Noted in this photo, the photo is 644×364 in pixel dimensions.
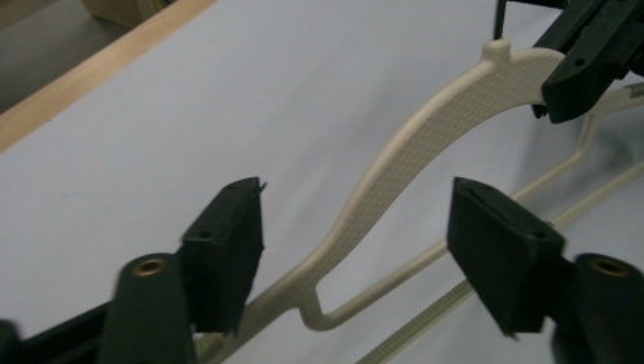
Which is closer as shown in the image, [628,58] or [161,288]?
[161,288]

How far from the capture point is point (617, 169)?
9.80 inches

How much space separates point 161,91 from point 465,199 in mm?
338

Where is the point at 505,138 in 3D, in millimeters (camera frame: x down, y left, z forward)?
(-36, -153, 274)

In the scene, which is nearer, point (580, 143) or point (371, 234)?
point (371, 234)

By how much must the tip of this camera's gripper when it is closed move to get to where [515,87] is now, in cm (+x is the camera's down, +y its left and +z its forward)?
(-4.1, -5.8, 0.1)

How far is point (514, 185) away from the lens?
24.7 centimetres

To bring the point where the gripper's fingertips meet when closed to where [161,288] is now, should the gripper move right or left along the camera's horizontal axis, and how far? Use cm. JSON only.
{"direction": "left", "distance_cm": 3.9}

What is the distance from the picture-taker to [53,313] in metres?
0.213

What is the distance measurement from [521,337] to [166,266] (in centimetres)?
20.4

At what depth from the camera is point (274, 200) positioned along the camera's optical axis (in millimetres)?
253

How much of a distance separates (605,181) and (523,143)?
0.061 meters

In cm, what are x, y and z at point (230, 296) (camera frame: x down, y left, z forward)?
(2.6, 2.1, 7.5)

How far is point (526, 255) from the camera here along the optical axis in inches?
2.68

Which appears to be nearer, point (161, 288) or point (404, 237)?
point (161, 288)

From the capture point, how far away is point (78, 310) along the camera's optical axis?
0.213m

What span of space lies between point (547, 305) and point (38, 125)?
0.462 metres

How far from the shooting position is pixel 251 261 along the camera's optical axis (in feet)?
0.290

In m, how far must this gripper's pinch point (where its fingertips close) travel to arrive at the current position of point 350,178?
0.148

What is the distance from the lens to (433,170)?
26.1cm

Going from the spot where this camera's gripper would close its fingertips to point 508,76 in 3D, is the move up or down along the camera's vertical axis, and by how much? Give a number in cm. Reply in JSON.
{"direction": "up", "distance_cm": 4.1}

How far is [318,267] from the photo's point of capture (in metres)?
0.112

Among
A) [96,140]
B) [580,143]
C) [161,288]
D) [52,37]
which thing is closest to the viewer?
[161,288]

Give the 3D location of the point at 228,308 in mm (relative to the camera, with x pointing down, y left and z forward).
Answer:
(29, 21, 74)

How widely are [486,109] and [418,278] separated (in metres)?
0.129

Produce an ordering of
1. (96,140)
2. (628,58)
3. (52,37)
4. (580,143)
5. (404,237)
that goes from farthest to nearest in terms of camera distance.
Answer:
(52,37) → (96,140) → (580,143) → (404,237) → (628,58)

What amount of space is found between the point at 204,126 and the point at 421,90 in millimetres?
209
